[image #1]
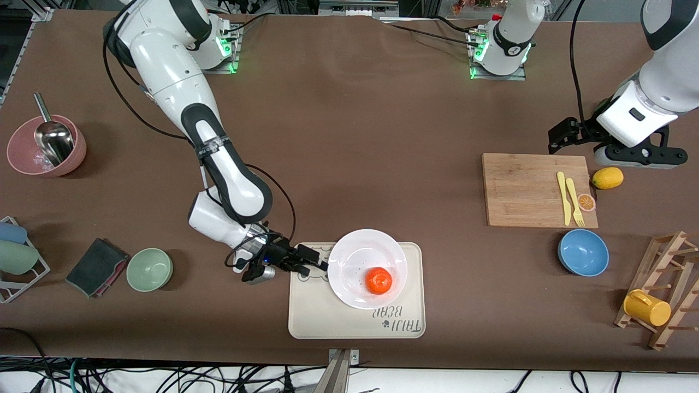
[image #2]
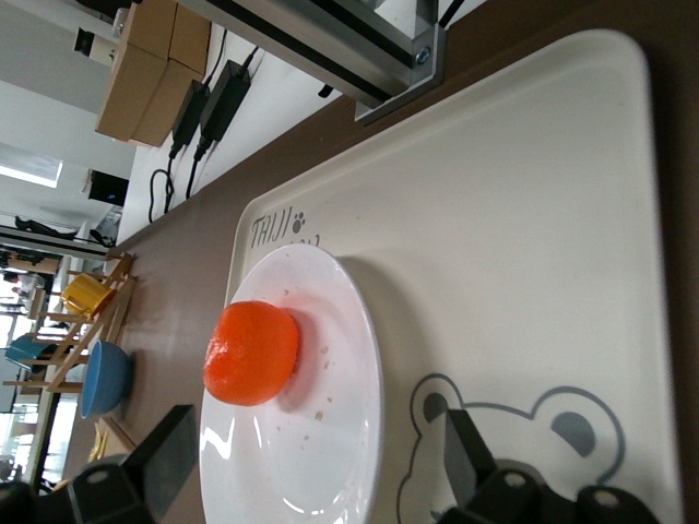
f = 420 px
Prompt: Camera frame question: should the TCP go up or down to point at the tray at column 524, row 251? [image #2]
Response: Up, as the camera sees it.

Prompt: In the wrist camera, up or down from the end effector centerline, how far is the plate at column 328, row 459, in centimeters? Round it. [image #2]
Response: Should be 7 cm down.

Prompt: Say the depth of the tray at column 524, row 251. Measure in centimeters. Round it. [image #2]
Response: Approximately 20 cm.

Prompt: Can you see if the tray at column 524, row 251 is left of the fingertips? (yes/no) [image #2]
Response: no

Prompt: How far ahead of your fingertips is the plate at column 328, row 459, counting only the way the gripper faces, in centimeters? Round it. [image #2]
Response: Roughly 9 cm ahead of the tips.

